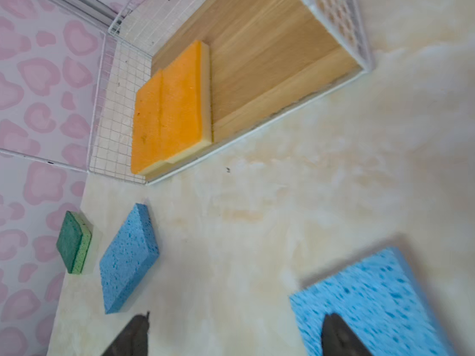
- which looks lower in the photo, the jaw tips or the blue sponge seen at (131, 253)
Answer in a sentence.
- In the photo, the jaw tips appear lower than the blue sponge seen at (131, 253).
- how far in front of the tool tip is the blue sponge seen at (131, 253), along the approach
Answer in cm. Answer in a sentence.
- Along the tool axis, the blue sponge seen at (131, 253) sits beyond the tool tip by 21.4 centimetres.
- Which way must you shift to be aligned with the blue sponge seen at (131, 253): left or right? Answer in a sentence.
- Aligning the TCP with the blue sponge seen at (131, 253) requires a shift to the left.
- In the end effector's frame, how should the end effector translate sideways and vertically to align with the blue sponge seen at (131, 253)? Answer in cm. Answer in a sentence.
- It's 12.4 centimetres left and 16.3 centimetres down in the gripper's frame.
